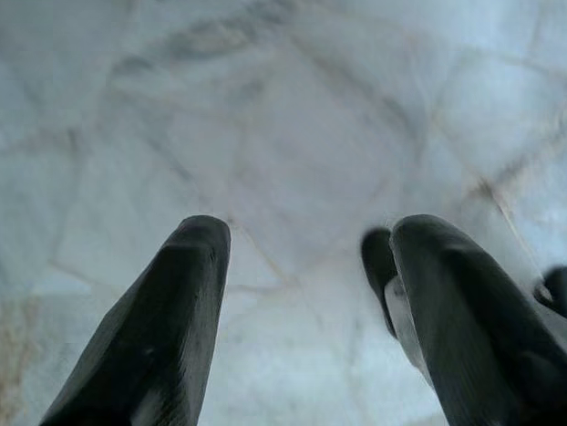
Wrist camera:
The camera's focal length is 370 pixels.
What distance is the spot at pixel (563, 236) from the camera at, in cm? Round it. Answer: approx. 60 centimetres
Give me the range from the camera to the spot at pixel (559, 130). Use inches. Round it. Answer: approx. 24 inches
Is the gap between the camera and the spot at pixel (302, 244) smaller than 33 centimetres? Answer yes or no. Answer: no
